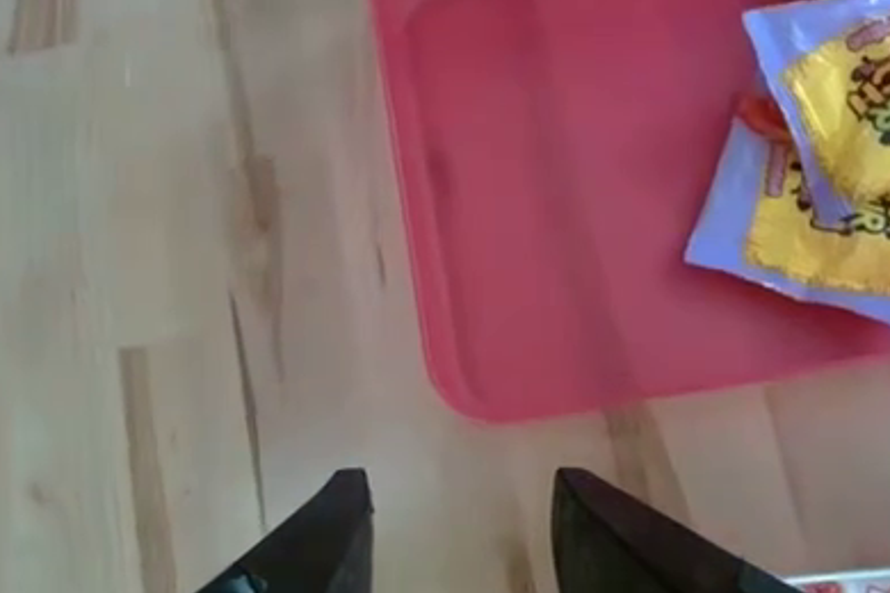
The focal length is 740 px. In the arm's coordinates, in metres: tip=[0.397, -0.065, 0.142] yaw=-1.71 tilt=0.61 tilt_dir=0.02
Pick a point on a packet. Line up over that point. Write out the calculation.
Packet: pixel (866, 263)
Where the gripper would land: (489, 539)
Offset right in the picture ≈ 0.123 m
Offset up in the picture ≈ 0.085 m
Picture right, in the arm's axes = (cos(yaw), sin(yaw)) = (cos(-1.71), sin(-1.71)) = (-0.139, -0.990)
Picture up, in the arm's axes = (-sin(yaw), cos(yaw)) = (0.990, -0.139)
Move = offset right · picture right + offset up · picture up = 0.123 · (-0.139, -0.990) + 0.085 · (0.990, -0.139) = (0.067, -0.134) m
New position = tip + move = (0.397, -0.065) + (0.067, -0.134) = (0.464, -0.199) m
Length of the move = √(0.067² + (-0.134)²) = 0.150 m
Lined up to begin with (within 0.02 m)? 0.150 ≥ 0.02, so no
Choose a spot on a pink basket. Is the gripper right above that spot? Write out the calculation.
Pink basket: pixel (567, 78)
Where the gripper would land: (489, 539)
Offset right in the picture ≈ 0.033 m
Offset up in the picture ≈ 0.166 m
Picture right, in the arm's axes = (cos(yaw), sin(yaw)) = (cos(-1.71), sin(-1.71)) = (-0.139, -0.990)
Picture up, in the arm's axes = (-sin(yaw), cos(yaw)) = (0.990, -0.139)
Move = offset right · picture right + offset up · picture up = 0.033 · (-0.139, -0.990) + 0.166 · (0.990, -0.139) = (0.160, -0.056) m
New position = tip + move = (0.397, -0.065) + (0.160, -0.056) = (0.557, -0.121) m
Length of the move = √(0.160² + (-0.056)²) = 0.170 m
Lined up (within 0.02 m)? 0.170 ≥ 0.02, so no
